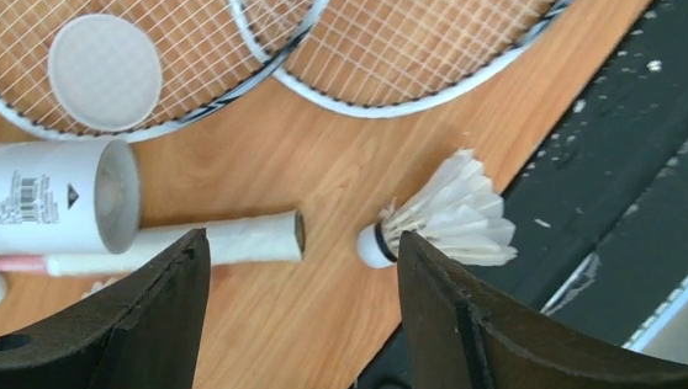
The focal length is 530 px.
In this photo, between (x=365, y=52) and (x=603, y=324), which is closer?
(x=365, y=52)

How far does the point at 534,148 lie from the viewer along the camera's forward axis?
0.319 meters

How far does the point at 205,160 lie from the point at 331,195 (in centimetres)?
8.1

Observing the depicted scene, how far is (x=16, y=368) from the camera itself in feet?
0.159

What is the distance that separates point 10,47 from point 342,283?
9.90 inches

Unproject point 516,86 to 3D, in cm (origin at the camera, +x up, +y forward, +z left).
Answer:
(6.2, 30.9, -9.7)

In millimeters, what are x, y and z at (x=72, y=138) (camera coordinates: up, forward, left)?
(34, 309, 164)

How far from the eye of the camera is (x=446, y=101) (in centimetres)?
30.6

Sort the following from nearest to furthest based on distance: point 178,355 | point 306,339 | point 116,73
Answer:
point 178,355 < point 116,73 < point 306,339

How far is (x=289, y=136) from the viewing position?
1.048 ft

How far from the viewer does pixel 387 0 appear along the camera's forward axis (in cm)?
29.5

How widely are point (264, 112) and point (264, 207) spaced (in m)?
0.060

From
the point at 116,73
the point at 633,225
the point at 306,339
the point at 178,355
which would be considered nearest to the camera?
the point at 178,355

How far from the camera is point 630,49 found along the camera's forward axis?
301mm

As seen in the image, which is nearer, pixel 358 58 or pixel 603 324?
pixel 358 58

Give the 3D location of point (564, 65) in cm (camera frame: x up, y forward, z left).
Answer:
(7.3, 30.6, -12.3)

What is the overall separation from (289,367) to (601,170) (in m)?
0.232

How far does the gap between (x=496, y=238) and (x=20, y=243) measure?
0.854 ft

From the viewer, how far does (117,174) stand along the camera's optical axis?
0.306 m

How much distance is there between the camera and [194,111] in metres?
0.304

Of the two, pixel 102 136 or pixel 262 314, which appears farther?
pixel 262 314

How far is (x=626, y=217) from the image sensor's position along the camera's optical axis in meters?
0.324

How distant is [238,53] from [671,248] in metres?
0.280
